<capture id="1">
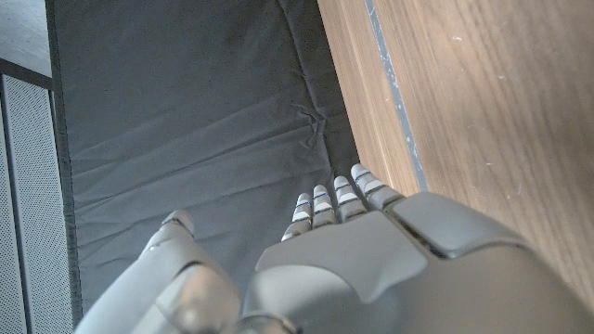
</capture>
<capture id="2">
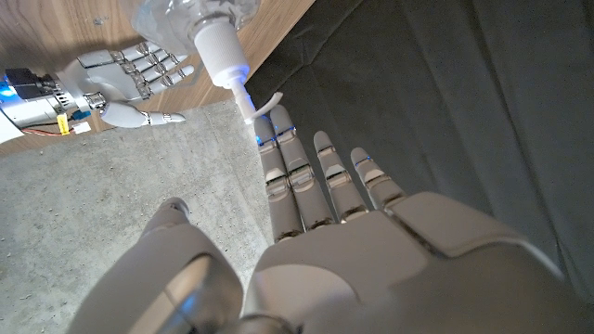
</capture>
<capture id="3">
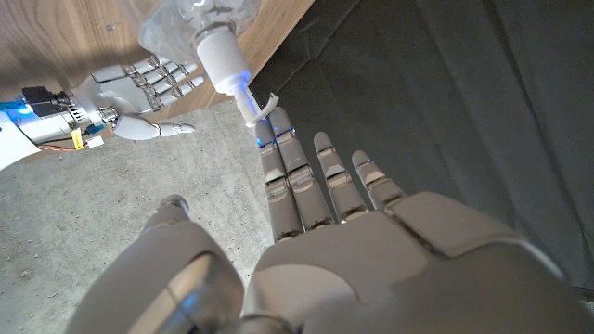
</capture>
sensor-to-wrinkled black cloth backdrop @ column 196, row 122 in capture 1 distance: 589 millimeters.
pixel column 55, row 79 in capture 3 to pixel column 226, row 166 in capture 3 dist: 675 millimeters.
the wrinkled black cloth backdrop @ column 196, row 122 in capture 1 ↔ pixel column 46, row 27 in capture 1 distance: 678 millimeters.
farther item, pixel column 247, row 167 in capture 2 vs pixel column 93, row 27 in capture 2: Pixel column 247, row 167 in capture 2.
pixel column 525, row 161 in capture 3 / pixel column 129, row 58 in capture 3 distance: 836 millimeters.
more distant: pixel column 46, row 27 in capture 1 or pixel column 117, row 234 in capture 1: Pixel column 46, row 27 in capture 1.
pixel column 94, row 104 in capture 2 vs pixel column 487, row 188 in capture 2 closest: Pixel column 94, row 104 in capture 2.
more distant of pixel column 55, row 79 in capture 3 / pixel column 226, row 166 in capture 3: Pixel column 226, row 166 in capture 3.
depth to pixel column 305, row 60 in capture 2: 676 millimeters.
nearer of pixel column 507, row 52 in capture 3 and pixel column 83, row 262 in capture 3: Pixel column 507, row 52 in capture 3.
